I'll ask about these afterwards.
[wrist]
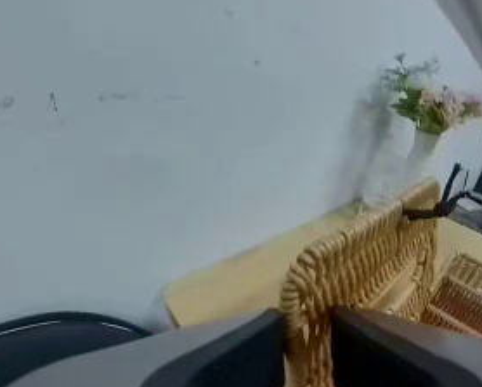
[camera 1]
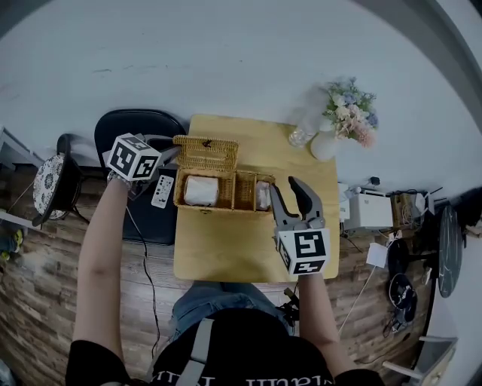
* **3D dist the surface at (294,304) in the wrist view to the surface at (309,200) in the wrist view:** 15.5 in
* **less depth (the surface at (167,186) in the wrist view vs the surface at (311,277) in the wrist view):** the surface at (311,277) in the wrist view
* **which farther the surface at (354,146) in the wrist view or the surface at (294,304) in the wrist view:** the surface at (354,146) in the wrist view
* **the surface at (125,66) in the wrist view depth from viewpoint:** 9.3 in
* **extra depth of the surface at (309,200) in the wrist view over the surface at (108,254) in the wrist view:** 7.0 in
